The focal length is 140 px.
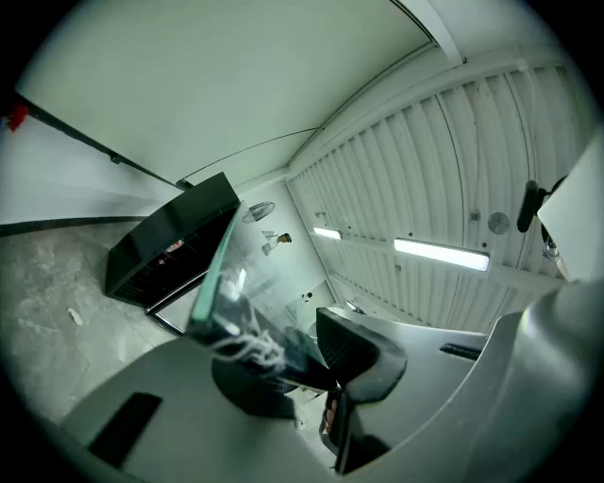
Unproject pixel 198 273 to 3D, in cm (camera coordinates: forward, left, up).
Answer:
(77.1, 65.4, -20.6)

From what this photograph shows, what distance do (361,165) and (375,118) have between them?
2.382 ft

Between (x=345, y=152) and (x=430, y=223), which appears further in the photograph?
(x=345, y=152)

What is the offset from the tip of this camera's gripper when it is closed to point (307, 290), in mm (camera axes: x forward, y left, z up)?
(4800, -151, -1714)

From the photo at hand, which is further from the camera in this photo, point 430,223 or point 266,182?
point 266,182

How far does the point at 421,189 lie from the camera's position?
51.85 inches

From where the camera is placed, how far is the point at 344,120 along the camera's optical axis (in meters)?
1.346

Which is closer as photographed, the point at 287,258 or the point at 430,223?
the point at 430,223

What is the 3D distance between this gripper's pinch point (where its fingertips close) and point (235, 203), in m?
0.649

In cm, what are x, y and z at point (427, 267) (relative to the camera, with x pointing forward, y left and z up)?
(169.1, -184.8, -39.9)

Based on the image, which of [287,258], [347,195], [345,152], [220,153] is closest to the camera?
[220,153]

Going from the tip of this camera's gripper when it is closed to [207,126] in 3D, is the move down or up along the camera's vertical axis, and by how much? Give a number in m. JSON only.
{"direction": "up", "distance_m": 0.884}

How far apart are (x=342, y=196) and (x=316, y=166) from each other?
0.856 m

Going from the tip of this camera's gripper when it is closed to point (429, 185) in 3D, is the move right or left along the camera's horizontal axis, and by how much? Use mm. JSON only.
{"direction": "right", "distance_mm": 1395}

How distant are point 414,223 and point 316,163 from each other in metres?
2.148

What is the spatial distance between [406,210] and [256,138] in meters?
2.039

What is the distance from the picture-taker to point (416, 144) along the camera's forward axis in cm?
109.0

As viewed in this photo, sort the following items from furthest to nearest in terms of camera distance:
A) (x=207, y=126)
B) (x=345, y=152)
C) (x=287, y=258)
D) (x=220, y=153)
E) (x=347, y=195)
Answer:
(x=287, y=258) > (x=347, y=195) > (x=345, y=152) > (x=220, y=153) > (x=207, y=126)

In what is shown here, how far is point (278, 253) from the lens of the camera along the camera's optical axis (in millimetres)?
4269

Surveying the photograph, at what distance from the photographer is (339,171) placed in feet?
7.697

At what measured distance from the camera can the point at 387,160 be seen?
1503 millimetres

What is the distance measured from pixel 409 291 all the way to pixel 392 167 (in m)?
2.194

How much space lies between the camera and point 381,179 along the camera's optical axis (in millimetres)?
1733

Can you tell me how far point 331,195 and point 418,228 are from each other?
1813 mm

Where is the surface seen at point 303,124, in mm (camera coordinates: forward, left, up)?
(1433, -8, 1386)

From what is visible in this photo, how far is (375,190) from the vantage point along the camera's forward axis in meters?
1.925

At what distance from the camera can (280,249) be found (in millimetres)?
4269
